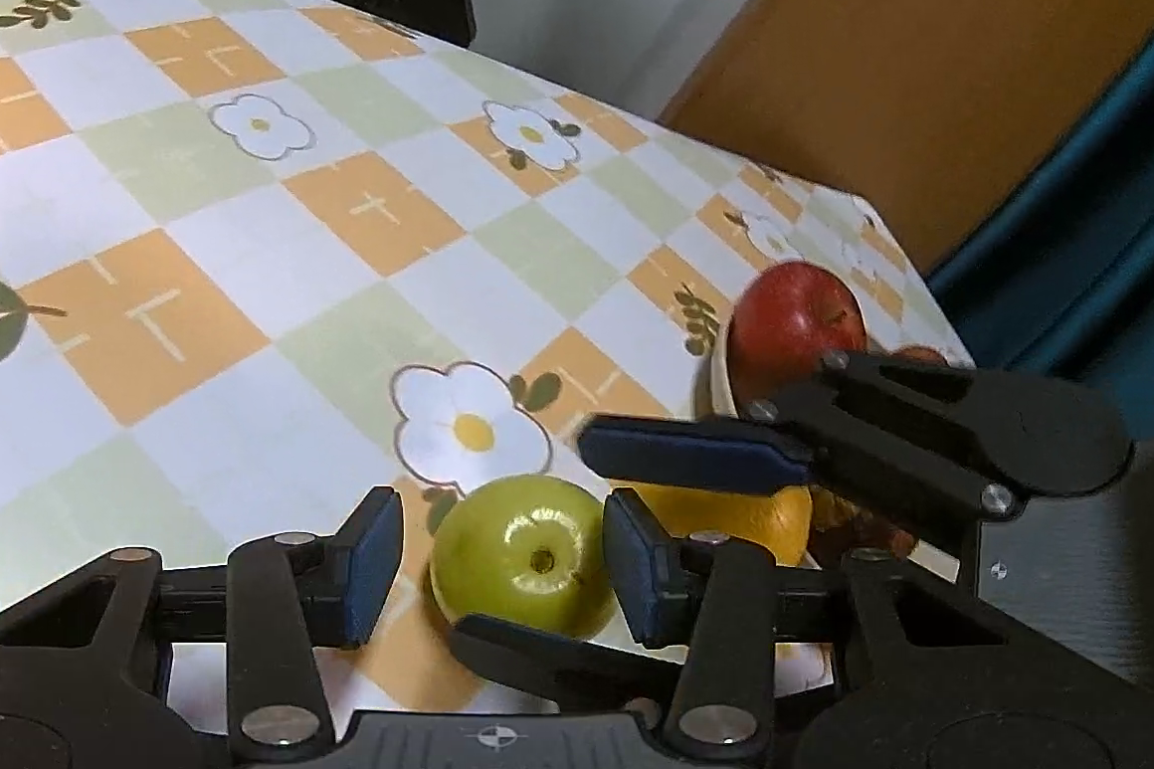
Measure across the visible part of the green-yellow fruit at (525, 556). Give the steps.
Physical size ≈ 3.2 cm
Edges: (517, 621), (536, 474)
Apparent size = √((536 - 517)² + (621 - 474)²) = 148 px
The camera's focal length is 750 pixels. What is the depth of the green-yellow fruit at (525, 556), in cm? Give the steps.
Depth = focal length · physical size / apparent size = 750 · 3.2 / 148 = 16.2 cm
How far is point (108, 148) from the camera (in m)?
0.23
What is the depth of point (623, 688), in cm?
11.9
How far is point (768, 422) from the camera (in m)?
0.17
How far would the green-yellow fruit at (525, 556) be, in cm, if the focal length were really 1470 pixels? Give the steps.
Depth = focal length · physical size / apparent size = 1470 · 3.2 / 148 = 31.8 cm
